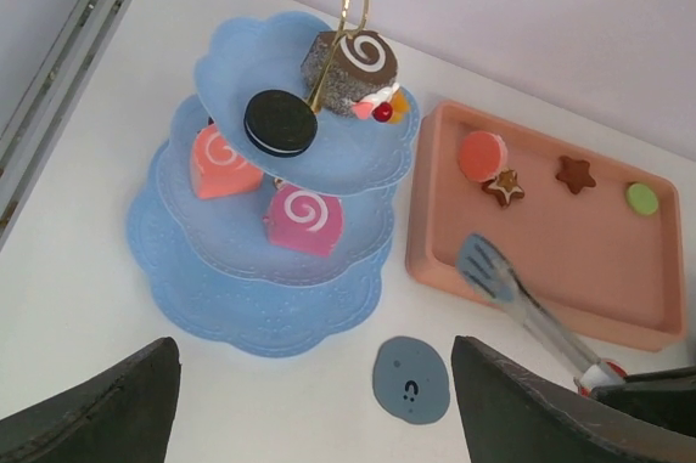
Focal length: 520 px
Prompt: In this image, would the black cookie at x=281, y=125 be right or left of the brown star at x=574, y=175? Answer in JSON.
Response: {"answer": "left"}

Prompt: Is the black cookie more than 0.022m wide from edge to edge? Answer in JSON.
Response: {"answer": true}

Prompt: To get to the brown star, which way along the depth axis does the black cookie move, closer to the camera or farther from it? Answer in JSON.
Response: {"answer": "farther"}

